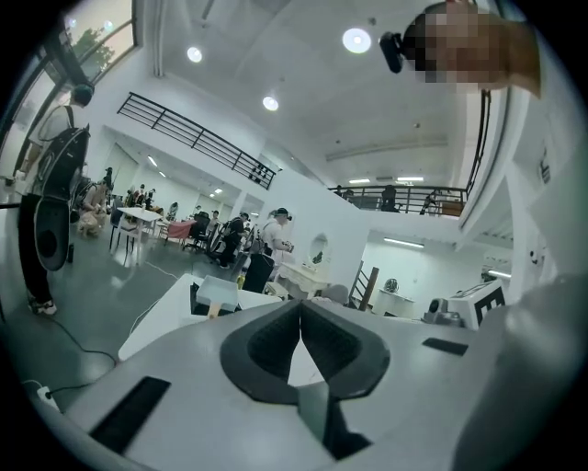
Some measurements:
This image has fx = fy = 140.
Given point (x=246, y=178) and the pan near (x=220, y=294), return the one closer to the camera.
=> The pan near (x=220, y=294).
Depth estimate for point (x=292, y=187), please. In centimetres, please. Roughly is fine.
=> Approx. 401 centimetres.
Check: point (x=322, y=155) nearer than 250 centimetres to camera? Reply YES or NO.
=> NO.
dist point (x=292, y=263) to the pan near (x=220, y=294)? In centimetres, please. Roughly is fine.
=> Approx. 233 centimetres.
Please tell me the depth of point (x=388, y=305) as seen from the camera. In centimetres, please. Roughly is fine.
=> Approx. 321 centimetres.
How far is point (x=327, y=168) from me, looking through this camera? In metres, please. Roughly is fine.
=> Approx. 6.53 metres.
